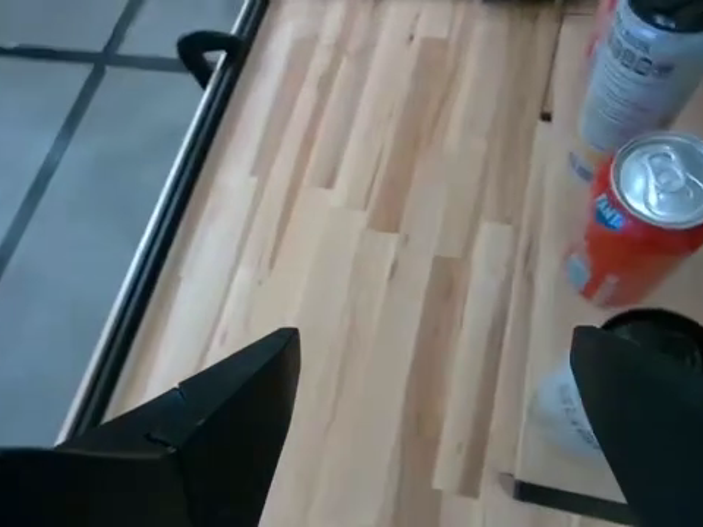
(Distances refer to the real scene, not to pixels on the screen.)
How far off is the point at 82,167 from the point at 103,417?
163.3 cm

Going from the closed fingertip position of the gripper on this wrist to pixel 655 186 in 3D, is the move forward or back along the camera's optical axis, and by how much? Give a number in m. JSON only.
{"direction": "forward", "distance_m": 0.110}

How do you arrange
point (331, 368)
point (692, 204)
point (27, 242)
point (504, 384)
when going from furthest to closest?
point (27, 242), point (331, 368), point (504, 384), point (692, 204)

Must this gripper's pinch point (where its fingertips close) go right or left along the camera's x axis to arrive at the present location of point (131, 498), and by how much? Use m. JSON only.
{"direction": "left", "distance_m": 0.044}

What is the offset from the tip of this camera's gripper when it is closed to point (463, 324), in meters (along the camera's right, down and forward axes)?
(0.096, 0.043, 0.376)

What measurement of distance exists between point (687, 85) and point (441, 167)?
0.326 m

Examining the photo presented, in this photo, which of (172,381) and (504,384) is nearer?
(504,384)

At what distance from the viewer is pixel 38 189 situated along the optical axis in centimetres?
190.6

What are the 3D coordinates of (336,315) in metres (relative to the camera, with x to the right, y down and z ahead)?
(-0.015, 0.057, 0.520)

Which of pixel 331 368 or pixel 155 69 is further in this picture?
pixel 155 69

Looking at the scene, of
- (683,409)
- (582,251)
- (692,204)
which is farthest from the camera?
(582,251)

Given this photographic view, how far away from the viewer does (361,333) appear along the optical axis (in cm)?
50.7

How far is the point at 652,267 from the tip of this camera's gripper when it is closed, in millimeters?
192

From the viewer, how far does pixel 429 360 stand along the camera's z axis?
0.479m

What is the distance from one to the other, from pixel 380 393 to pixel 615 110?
33.3 cm

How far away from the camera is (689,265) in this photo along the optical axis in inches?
12.30

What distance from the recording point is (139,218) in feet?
5.714

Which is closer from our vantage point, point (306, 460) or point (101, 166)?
point (306, 460)

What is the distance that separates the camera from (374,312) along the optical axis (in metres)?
0.511

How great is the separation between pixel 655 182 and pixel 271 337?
0.688 feet

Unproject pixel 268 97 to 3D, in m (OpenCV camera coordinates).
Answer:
(-0.110, -0.225, 0.656)

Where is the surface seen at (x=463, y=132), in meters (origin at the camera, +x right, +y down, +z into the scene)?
(0.137, -0.159, 0.566)

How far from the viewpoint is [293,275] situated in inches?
21.66

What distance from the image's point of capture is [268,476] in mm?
89

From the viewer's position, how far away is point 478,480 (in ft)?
1.405

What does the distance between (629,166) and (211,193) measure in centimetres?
50.4

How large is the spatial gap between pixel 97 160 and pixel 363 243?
1701 mm
